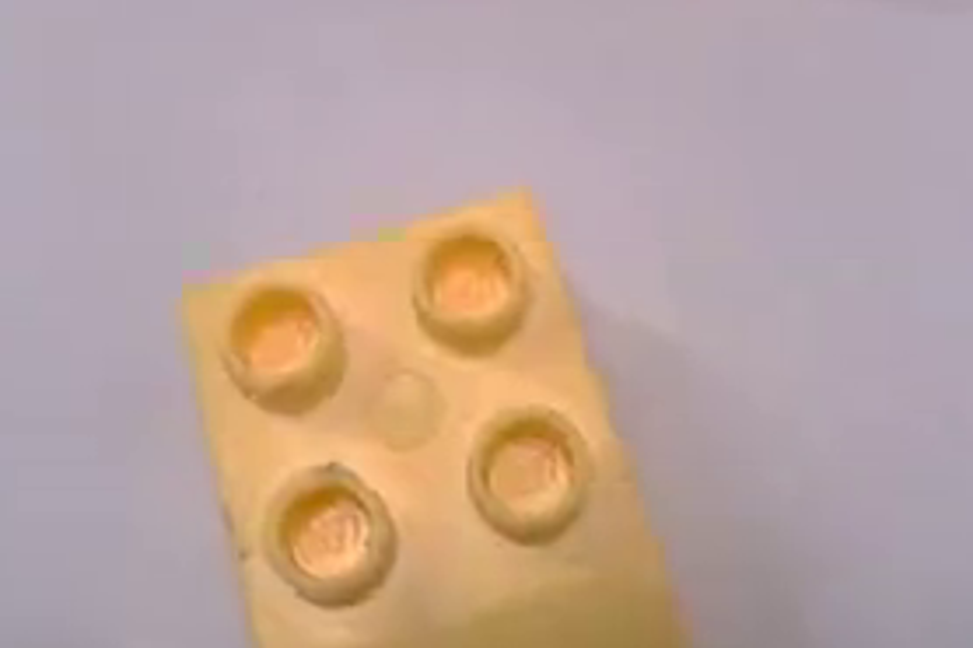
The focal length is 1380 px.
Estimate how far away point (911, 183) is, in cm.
13.9
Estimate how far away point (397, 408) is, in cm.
11.1
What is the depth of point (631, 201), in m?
0.14
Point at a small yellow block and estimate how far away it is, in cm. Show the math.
Pixel: (449, 565)
Endpoints: (247, 594), (631, 471)
Apparent size = sqrt((631 - 247)^2 + (594 - 471)^2) = 403 px
True size ≈ 3.1 cm
Distance = focal length * true size / apparent size = 1380 * 3.1 / 403 = 10.6 cm
